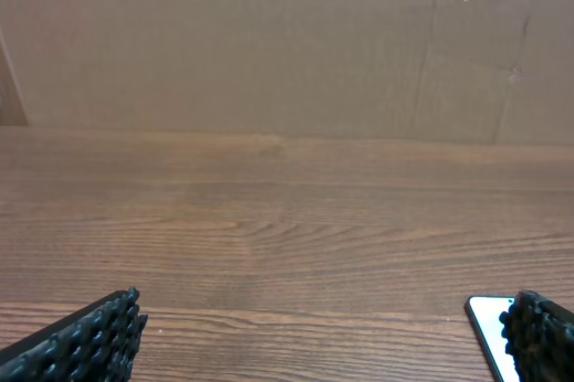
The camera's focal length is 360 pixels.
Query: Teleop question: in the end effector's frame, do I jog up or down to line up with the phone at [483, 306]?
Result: You'd move down.
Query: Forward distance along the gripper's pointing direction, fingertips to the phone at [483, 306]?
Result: Around 0.156 meters forward.
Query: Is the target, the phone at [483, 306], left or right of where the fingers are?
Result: Right, no doubt.
